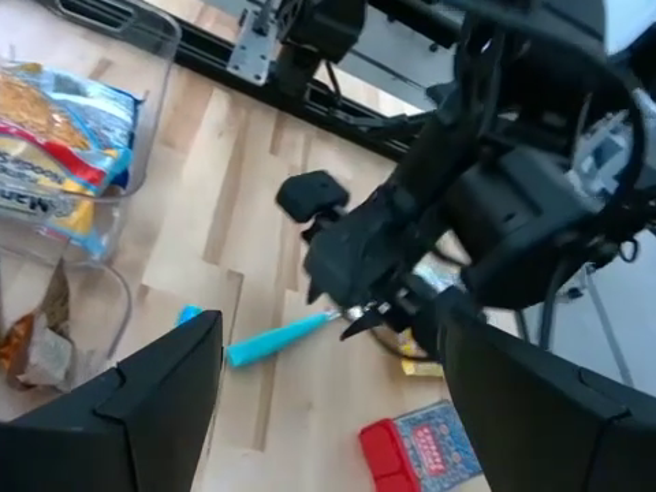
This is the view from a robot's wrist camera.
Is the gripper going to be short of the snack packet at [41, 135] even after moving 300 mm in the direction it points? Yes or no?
no

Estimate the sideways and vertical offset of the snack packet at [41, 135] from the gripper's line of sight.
left 205 mm, then up 23 mm

